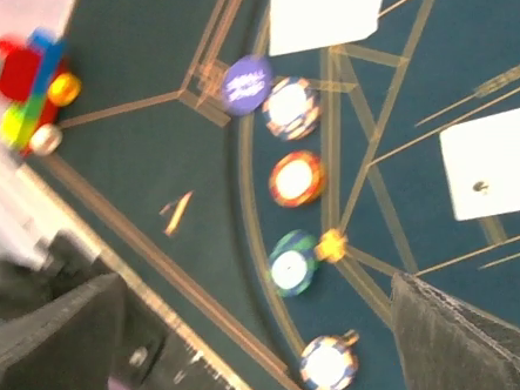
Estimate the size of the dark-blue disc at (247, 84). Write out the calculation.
Physical size ≈ 5.1 cm
Endpoints: (247, 55), (247, 114)
Size in pixels = 114 − 55 = 59 px
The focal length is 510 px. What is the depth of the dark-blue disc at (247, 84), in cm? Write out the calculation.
Distance from the camera = focal length × physical size / size in pixels = 510 × 5.1 / 59 = 44.1 cm
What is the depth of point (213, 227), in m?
0.471
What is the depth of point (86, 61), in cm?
57.5
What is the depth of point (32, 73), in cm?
54.7
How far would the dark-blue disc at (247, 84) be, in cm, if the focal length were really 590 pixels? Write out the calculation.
Distance from the camera = focal length × physical size / size in pixels = 590 × 5.1 / 59 = 51.0 cm
